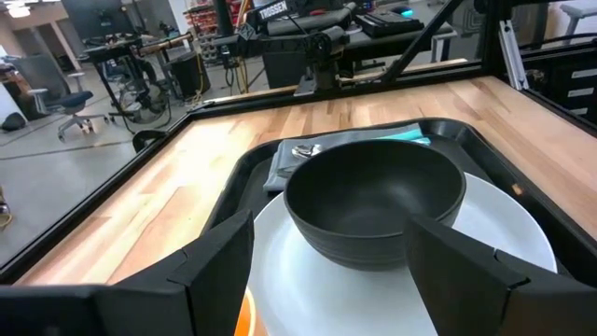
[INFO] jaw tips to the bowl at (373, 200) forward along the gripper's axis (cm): 21
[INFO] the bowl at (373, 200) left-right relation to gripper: right
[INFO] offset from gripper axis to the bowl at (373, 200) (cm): right 7, down 9
